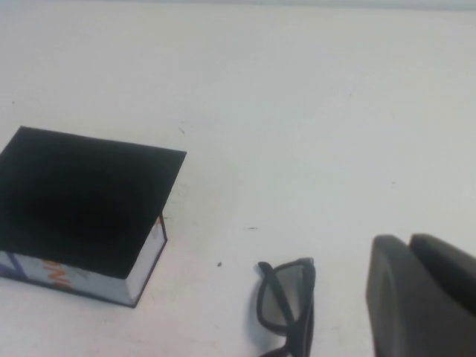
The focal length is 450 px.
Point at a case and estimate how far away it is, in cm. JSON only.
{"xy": [82, 212], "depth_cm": 36.0}
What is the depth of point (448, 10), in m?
0.698
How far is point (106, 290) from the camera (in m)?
0.338
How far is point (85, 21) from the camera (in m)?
0.698
